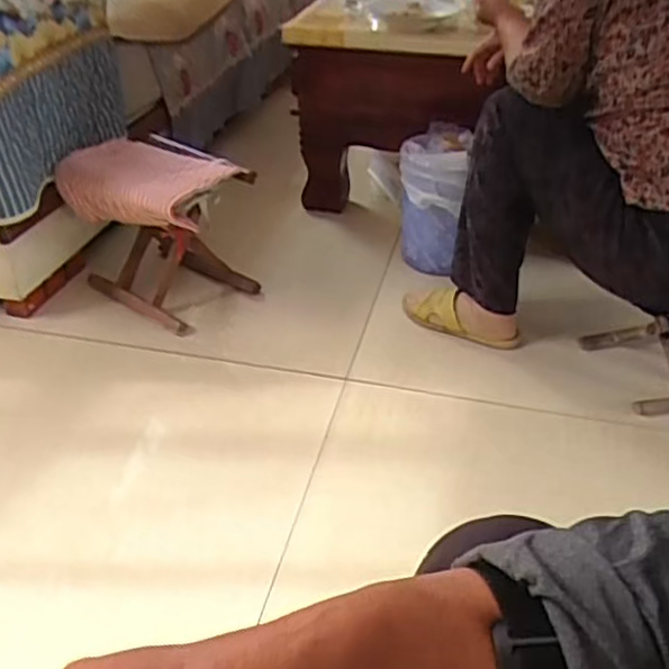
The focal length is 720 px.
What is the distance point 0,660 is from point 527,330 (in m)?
1.03

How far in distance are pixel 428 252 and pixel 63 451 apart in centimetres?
84.7

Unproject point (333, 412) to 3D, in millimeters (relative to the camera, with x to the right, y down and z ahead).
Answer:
(-2, 130, 1204)

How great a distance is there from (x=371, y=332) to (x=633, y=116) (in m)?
0.58

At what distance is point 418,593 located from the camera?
0.30 m

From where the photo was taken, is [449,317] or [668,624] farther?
[449,317]

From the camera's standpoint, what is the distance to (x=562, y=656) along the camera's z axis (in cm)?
29.5

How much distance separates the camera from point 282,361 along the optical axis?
52.51 inches

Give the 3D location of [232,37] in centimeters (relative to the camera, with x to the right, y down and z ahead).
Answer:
(-30.5, -88.4, 213.6)

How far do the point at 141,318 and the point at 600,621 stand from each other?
1.24 metres

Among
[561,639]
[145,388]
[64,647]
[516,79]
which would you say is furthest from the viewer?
[145,388]

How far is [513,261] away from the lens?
4.306 ft

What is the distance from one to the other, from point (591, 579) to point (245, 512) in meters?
0.76

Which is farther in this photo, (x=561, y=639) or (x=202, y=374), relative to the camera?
(x=202, y=374)

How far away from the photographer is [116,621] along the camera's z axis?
892 millimetres

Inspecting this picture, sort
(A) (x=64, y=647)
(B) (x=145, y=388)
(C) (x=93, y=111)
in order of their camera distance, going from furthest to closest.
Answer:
(C) (x=93, y=111), (B) (x=145, y=388), (A) (x=64, y=647)

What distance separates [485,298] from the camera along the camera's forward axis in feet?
4.47

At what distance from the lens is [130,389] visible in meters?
1.28

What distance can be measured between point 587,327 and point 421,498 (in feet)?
2.02

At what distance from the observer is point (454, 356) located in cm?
135.6

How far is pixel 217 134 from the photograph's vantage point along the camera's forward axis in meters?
2.02

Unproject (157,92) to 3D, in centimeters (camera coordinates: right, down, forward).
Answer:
(-42.7, -58.5, 173.7)

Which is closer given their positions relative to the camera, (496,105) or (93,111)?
(496,105)
